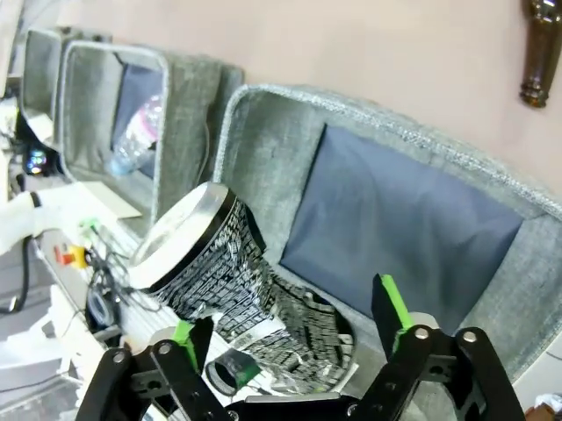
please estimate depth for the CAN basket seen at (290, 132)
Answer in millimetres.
~273 millimetres.
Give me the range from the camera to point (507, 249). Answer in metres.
~0.222 metres.
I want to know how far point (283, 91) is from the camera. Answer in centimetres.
~19.1 centimetres.
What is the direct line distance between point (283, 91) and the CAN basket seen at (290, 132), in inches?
~3.3 inches.
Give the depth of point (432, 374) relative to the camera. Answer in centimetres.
~9.0 centimetres.
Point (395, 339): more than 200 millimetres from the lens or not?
No.
